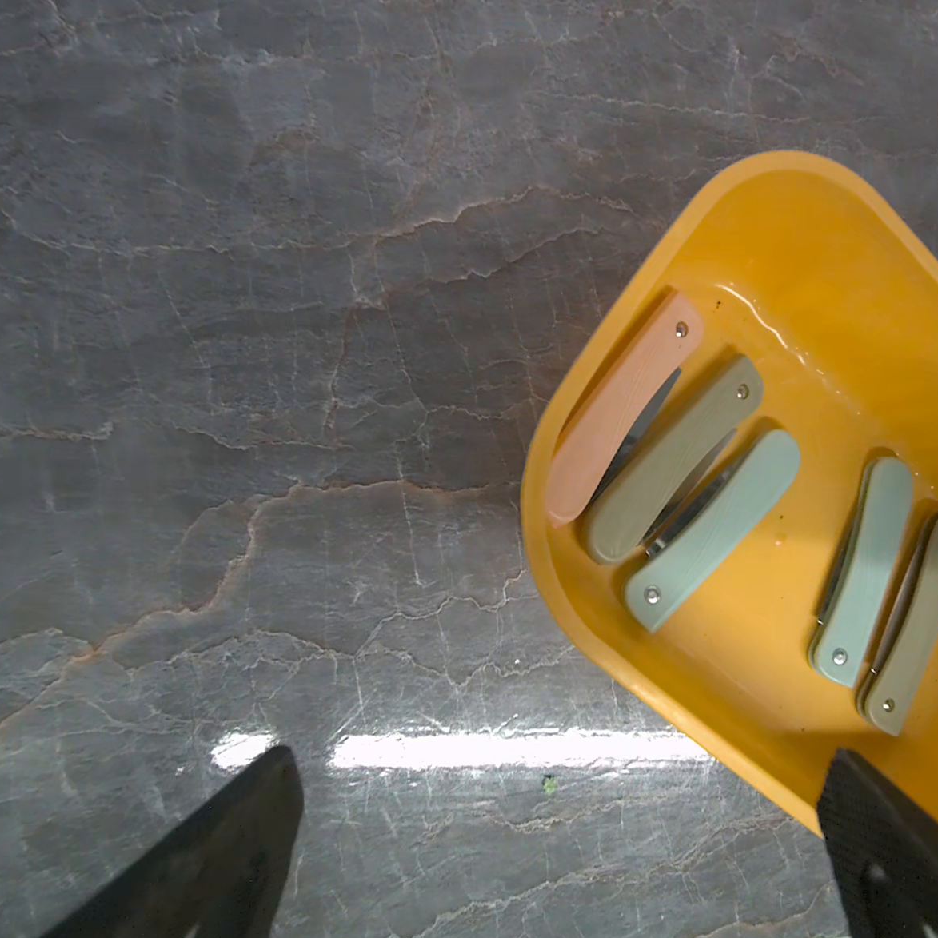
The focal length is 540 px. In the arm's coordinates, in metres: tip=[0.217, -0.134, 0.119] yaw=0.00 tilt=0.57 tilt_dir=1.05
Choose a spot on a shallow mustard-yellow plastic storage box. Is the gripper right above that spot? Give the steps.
Shallow mustard-yellow plastic storage box: at (815, 285)
Where the gripper would land: (460, 620)
Offset right in the picture ≈ 0.135 m
Offset up in the picture ≈ 0.122 m
Picture right, in the arm's axes = (cos(yaw), sin(yaw)) = (cos(0.00), sin(0.00)) = (1.000, 0.000)
Picture up, in the arm's axes = (-sin(yaw), cos(yaw)) = (0.000, 1.000)
Move = offset right × picture right + offset up × picture up = 0.135 × (1.000, 0.000) + 0.122 × (0.000, 1.000) = (0.135, 0.122) m
New position = tip + move = (0.217, -0.134) + (0.135, 0.122) = (0.352, -0.012) m
Distance to move = √(0.135² + 0.122²) = 0.182 m
Lined up (within 0.02 m)? 0.182 ≥ 0.02, so no
